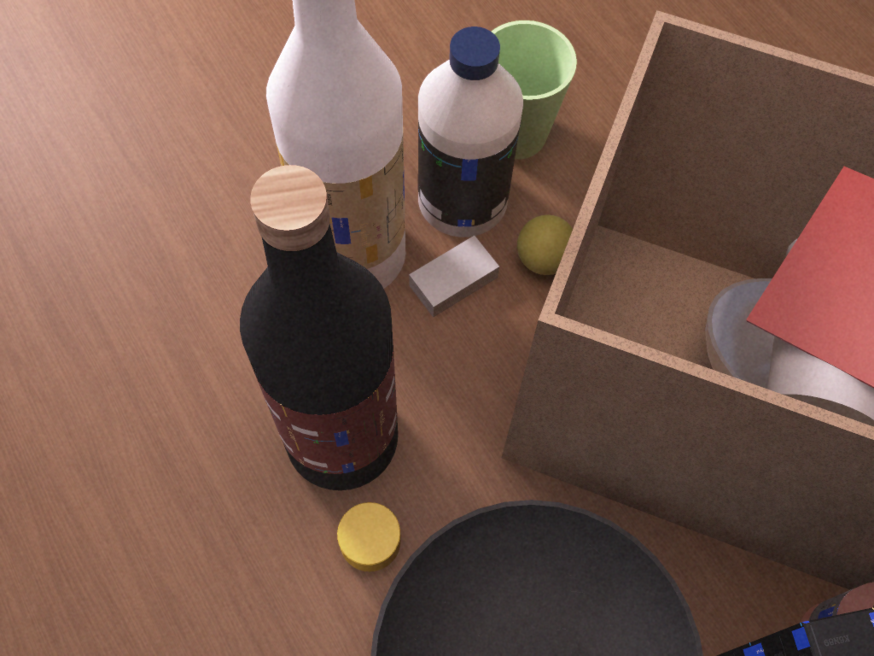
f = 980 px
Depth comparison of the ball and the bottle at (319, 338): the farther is the ball.
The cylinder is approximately 4 centimetres in width.
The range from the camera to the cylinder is 61 centimetres.
